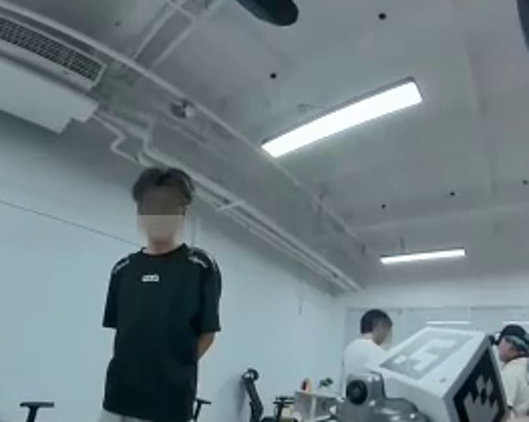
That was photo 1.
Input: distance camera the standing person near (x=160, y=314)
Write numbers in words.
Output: Ninety-nine centimetres.
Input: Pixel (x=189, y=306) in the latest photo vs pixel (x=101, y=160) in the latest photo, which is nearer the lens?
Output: Pixel (x=189, y=306) in the latest photo.
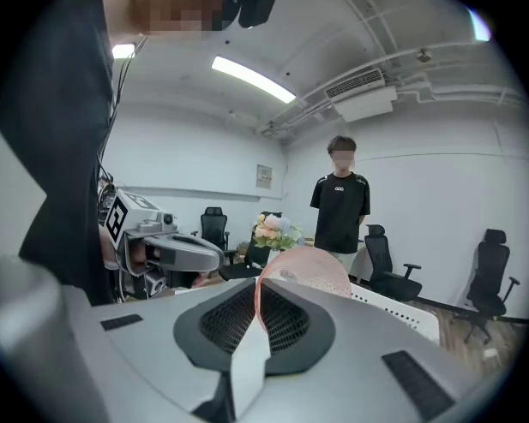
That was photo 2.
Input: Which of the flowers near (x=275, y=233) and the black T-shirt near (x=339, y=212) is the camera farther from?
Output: The black T-shirt.
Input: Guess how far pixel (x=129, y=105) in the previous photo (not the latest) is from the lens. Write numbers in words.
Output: Two hundred fifty-five centimetres.
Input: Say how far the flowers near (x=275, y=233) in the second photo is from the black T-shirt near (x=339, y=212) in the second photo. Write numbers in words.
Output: Seventy centimetres.
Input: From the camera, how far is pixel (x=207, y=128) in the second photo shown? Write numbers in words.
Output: Two hundred twenty-six centimetres.
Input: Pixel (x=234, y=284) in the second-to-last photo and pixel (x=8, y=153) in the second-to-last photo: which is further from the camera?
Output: Pixel (x=234, y=284) in the second-to-last photo.
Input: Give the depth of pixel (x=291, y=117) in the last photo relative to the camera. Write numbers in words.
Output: Two hundred forty-six centimetres.
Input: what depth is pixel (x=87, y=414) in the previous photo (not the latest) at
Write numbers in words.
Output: One hundred eighty-nine centimetres.
